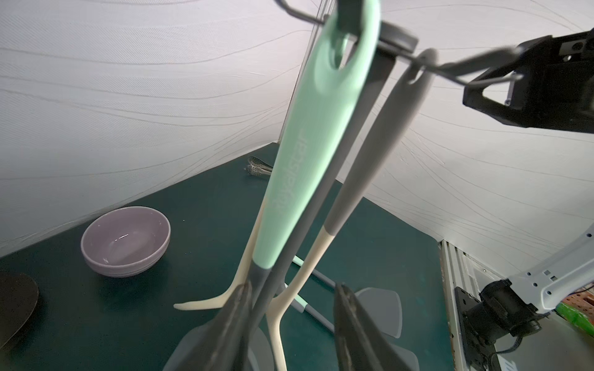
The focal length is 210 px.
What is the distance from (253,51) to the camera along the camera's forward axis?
1.809ft

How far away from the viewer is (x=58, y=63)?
26.9cm

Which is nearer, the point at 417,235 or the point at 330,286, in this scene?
the point at 330,286

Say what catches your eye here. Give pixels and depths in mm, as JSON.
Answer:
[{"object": "spatula", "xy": [308, 144], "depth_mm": 70}, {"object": "bowl", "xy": [129, 266], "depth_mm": 298}]

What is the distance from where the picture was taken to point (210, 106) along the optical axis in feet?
1.704

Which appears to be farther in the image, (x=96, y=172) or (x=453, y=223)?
(x=453, y=223)

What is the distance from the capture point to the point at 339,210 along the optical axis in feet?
0.446

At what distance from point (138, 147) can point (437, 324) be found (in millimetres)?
742

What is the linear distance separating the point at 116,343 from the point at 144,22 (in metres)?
0.441

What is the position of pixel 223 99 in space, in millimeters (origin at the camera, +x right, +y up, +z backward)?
(-182, 196, -545)

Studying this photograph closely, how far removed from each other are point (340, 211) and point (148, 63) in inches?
16.34

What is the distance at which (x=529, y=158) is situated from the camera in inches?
22.92

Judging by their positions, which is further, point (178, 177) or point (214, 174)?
point (214, 174)

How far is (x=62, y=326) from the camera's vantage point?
275 mm

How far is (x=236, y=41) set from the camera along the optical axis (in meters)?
0.489

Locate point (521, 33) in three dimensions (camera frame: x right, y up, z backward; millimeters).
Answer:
(572, 340, -518)

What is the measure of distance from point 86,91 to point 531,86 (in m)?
0.521

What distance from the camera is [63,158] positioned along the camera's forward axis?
0.318 metres
